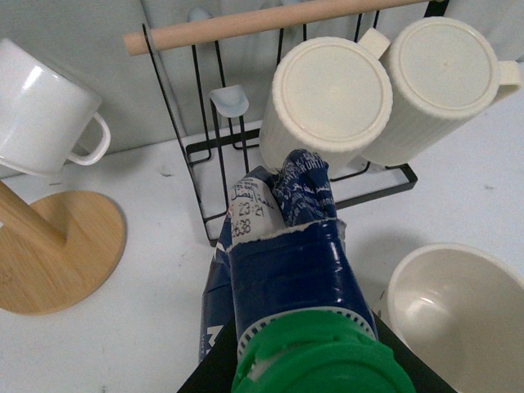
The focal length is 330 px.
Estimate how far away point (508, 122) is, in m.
0.406
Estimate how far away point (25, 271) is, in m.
0.289
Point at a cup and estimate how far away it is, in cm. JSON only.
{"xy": [444, 70], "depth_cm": 20.8}
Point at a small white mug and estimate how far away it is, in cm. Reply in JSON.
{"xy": [330, 100], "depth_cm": 19.4}
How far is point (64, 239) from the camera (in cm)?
30.2
